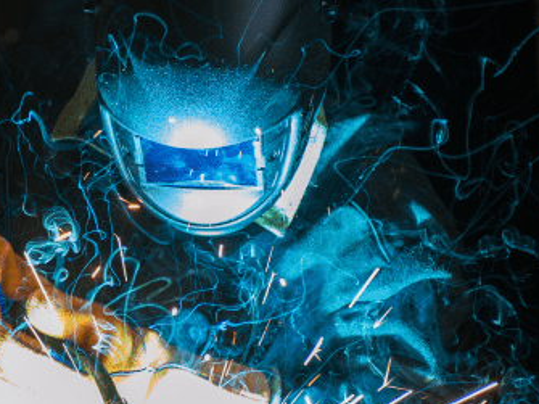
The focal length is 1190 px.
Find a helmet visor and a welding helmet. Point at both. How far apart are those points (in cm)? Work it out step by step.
Helmet visor: at (208, 174), depth ≈ 119.1 cm
Welding helmet: at (211, 81), depth ≈ 116.9 cm
Offset across the image ≈ 9.0 cm
Depth offset = 119.1 − 116.9 = 2.2 cm
Total distance = √(offset across the image² + depth offset²) = √(9.0² + 2.2²) = 9.3 cm
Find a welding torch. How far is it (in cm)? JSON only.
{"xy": [110, 403], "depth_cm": 113.0}
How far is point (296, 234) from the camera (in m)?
1.362
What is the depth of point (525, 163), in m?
1.462
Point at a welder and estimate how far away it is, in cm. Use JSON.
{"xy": [123, 190], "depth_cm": 135.1}
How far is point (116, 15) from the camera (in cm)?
122.8
